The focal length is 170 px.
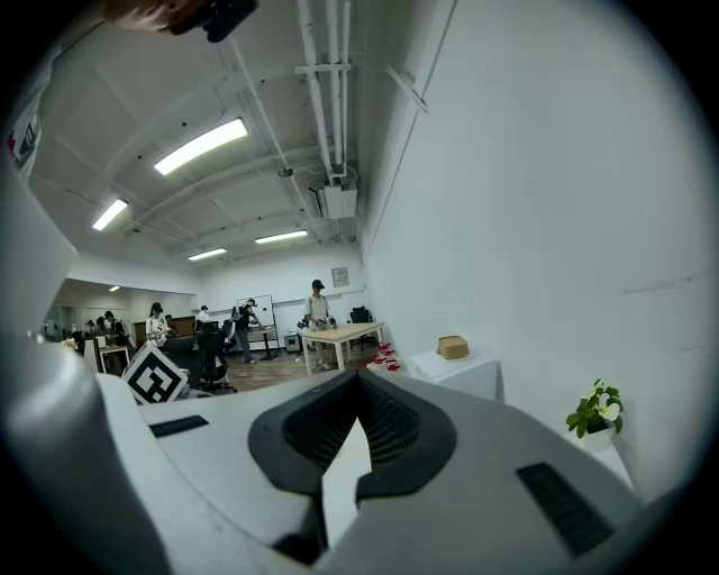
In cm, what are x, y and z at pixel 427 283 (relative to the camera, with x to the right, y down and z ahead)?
(48.6, -1.0, 112.7)

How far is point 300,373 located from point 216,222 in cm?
403.4

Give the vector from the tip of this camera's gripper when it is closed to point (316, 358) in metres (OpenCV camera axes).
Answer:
(-0.927, 1.615, 3.478)

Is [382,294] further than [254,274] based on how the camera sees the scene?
No

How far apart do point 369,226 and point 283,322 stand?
3731 mm

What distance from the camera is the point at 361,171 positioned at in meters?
2.481

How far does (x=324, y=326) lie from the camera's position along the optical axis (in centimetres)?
293.3

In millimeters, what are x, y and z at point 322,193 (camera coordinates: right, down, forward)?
(-560, -1480, 2514)

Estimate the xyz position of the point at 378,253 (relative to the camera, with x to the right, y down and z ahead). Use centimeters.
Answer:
(32.7, -51.1, 266.5)

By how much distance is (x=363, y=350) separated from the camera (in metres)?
3.721

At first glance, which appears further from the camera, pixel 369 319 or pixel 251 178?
pixel 369 319

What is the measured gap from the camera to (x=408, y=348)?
1.734 metres

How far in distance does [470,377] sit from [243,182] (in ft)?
11.803

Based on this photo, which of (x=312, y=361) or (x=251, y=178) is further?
(x=312, y=361)

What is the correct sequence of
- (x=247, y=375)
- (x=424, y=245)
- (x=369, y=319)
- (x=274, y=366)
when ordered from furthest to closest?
(x=369, y=319), (x=274, y=366), (x=247, y=375), (x=424, y=245)

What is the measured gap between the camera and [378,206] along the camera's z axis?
2155 mm

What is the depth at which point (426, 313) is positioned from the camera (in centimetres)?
120.3

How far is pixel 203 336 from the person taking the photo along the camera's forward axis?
5.905ft

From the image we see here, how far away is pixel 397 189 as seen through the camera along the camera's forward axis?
1.372 metres

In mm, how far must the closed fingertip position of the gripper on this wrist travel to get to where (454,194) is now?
873

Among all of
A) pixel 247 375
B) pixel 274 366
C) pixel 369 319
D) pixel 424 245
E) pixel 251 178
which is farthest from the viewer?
pixel 369 319

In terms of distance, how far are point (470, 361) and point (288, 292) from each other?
16.465 feet

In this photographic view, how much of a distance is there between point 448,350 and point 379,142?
213.7cm

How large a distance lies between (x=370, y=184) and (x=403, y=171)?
4.692ft

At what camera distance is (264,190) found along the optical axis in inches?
109.45

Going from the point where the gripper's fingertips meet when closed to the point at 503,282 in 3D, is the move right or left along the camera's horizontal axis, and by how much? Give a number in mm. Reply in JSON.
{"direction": "right", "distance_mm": 530}

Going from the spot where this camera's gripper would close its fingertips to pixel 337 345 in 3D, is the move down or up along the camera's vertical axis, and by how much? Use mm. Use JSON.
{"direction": "down", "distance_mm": 697}
